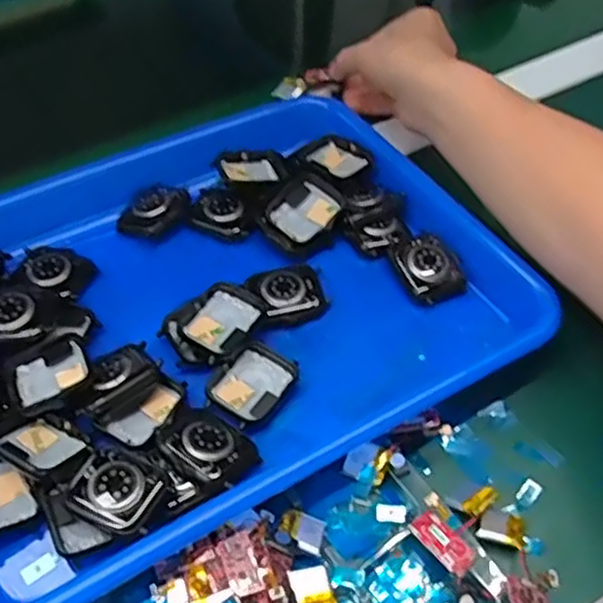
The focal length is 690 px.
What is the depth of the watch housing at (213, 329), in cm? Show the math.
Edges: (177, 354), (257, 297)
Real size: about 5.3 cm
Size in pixels = sqrt((257 - 177)^2 + (354 - 297)^2) = 98 px
Depth = focal length * real size / size in pixels = 690 * 5.3 / 98 = 37.3 cm
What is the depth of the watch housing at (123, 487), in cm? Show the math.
Edges: (76, 474), (150, 522)
Real size: about 4.0 cm
Size in pixels = sqrt((150 - 76)^2 + (522 - 474)^2) = 88 px
Depth = focal length * real size / size in pixels = 690 * 4.0 / 88 = 31.4 cm
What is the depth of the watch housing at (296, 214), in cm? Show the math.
Edges: (328, 183), (279, 247)
Real size: about 4.8 cm
Size in pixels = sqrt((328 - 279)^2 + (247 - 183)^2) = 81 px
Depth = focal length * real size / size in pixels = 690 * 4.8 / 81 = 40.9 cm
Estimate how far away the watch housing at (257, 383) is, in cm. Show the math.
Edges: (274, 351), (230, 415)
Real size: about 4.0 cm
Size in pixels = sqrt((274 - 230)^2 + (415 - 351)^2) = 78 px
Depth = focal length * real size / size in pixels = 690 * 4.0 / 78 = 35.4 cm
